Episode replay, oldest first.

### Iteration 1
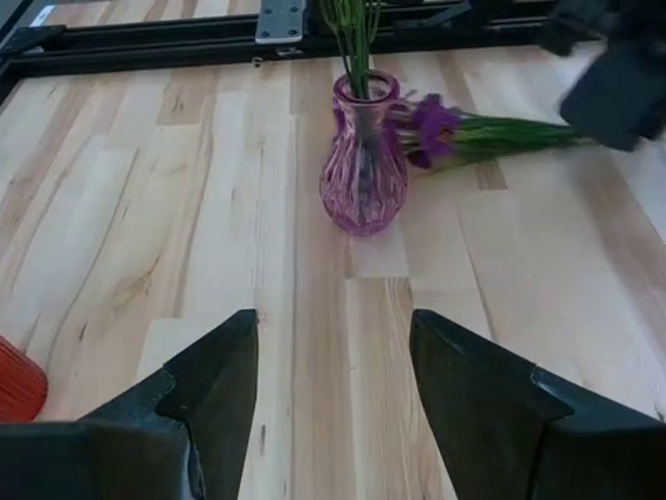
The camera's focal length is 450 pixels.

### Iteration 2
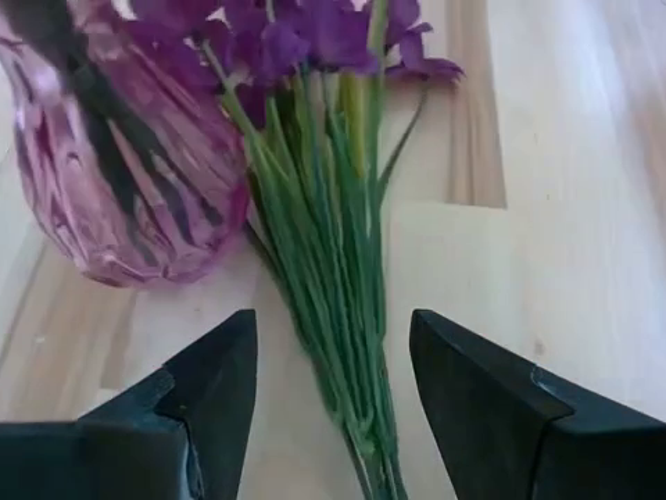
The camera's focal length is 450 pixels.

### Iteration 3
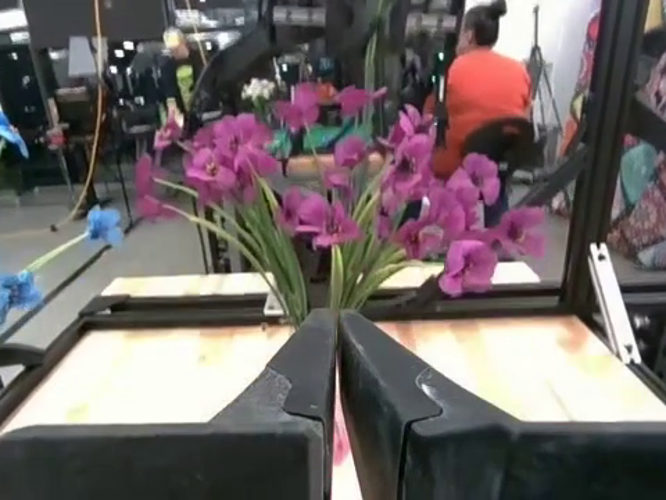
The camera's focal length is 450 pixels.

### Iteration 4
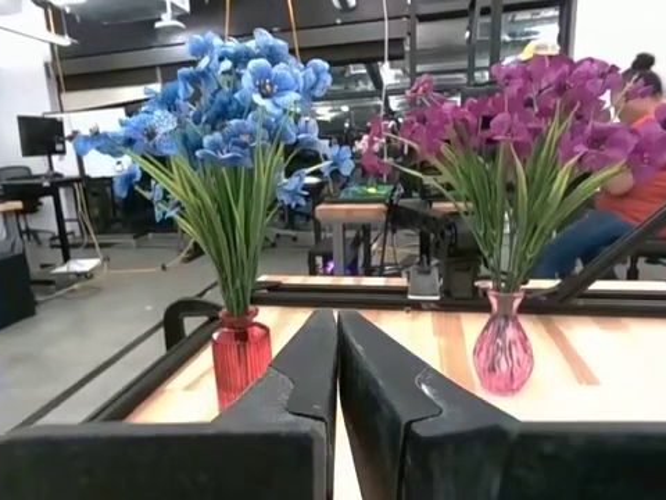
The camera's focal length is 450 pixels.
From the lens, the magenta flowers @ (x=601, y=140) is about 37.1 centimeters away.
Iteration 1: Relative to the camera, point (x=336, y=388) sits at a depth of 26.2 centimeters.
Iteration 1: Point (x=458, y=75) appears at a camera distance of 46.1 centimeters.
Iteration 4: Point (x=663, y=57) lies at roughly 337.7 centimeters from the camera.
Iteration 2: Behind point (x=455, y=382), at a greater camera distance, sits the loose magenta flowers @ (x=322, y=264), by 6.3 centimeters.
